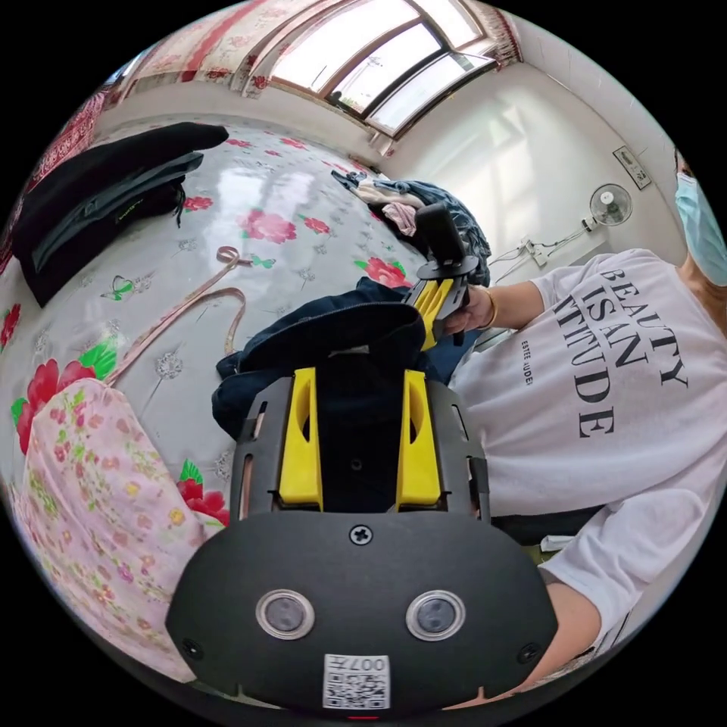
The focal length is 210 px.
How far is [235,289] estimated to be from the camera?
13.99 inches

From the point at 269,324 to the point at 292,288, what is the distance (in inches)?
4.87

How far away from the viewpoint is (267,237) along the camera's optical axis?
0.47 m

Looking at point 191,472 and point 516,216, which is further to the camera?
point 516,216

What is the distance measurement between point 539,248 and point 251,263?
9.576 feet

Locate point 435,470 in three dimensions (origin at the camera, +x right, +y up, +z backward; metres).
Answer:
(0.025, -0.036, -0.069)

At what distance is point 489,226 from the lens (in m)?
2.04

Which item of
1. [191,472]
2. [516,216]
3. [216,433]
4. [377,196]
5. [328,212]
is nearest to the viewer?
[191,472]

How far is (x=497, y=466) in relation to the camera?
321 millimetres

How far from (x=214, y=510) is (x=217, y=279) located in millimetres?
400

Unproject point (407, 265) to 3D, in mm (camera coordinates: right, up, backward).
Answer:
(196, 495, -935)

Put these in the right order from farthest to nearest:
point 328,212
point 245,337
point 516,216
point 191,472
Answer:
point 516,216
point 328,212
point 245,337
point 191,472

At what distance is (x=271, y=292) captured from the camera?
0.41m

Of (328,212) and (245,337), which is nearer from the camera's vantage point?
(245,337)

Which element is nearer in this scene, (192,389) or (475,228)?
(192,389)

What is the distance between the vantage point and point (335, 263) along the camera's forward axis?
1.948 feet

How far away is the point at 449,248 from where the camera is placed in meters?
0.26

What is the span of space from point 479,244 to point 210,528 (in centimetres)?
169.0

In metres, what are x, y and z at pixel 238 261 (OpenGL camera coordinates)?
(-0.281, 0.237, -0.385)

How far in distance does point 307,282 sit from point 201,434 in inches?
15.85

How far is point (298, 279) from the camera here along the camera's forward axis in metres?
0.47

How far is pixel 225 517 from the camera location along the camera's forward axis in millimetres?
201

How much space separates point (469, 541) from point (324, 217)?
3.056 feet
